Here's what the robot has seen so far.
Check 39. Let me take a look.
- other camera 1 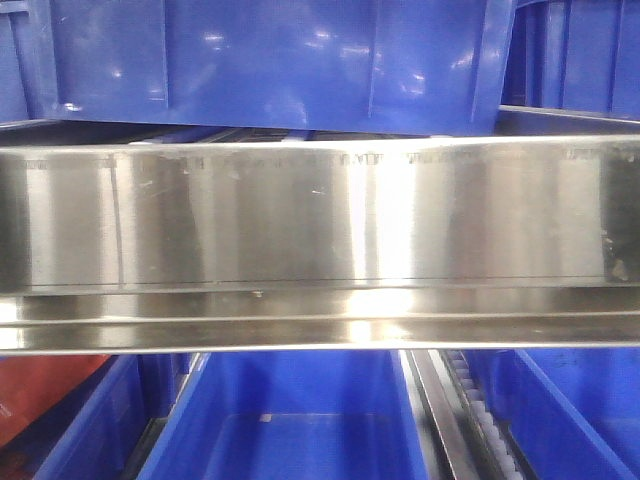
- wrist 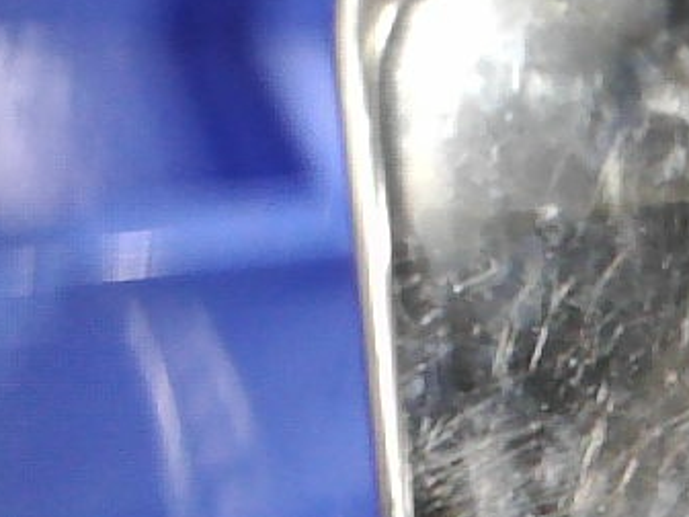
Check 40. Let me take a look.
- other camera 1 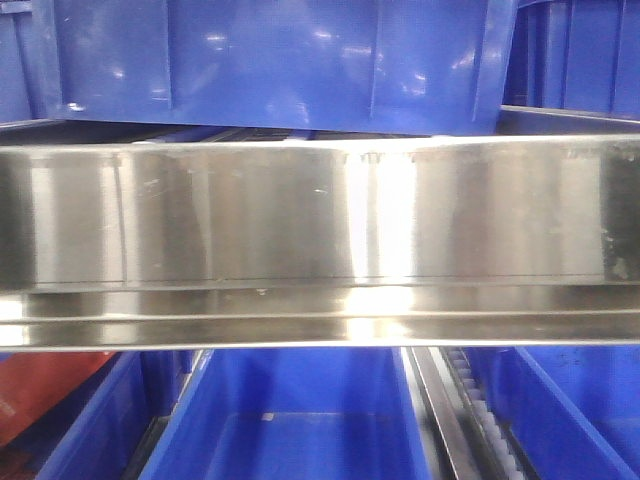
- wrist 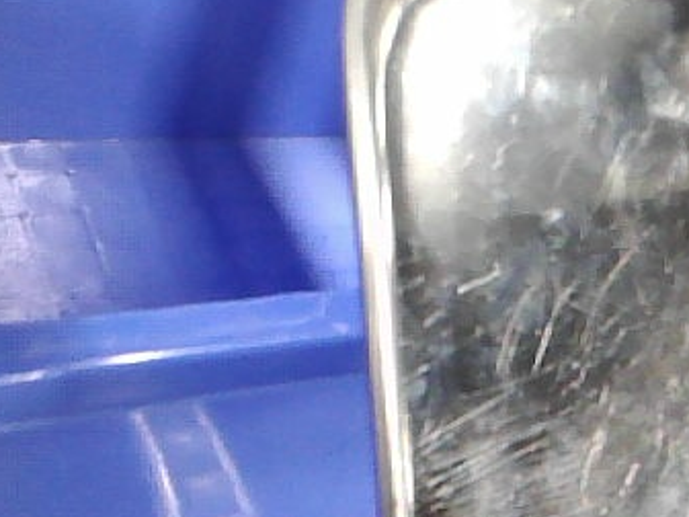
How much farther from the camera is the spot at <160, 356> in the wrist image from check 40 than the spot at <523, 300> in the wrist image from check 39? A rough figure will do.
81 millimeters
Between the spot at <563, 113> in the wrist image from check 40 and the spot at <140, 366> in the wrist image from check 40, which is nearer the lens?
the spot at <563, 113> in the wrist image from check 40
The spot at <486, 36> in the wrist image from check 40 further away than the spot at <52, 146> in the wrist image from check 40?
no
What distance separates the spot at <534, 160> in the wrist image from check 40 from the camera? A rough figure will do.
around 147 millimeters
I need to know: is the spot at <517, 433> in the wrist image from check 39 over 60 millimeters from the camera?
yes
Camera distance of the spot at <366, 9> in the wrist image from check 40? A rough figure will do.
around 144 millimeters
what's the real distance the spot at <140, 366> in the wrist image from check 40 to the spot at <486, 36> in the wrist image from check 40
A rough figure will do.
around 114 millimeters
